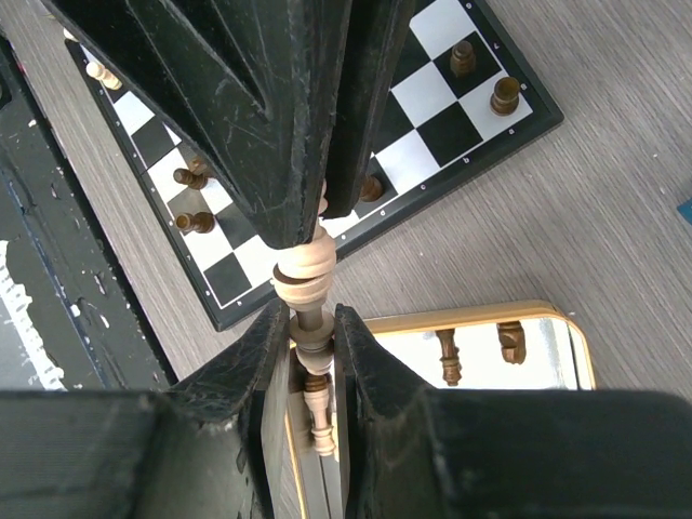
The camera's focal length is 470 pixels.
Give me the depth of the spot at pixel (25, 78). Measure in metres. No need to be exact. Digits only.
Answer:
0.43
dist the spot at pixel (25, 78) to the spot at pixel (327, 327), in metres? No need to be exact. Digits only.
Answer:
0.46
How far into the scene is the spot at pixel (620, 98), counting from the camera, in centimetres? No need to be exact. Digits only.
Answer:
30
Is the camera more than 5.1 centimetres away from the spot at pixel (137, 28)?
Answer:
yep
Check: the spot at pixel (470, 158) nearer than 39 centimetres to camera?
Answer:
yep
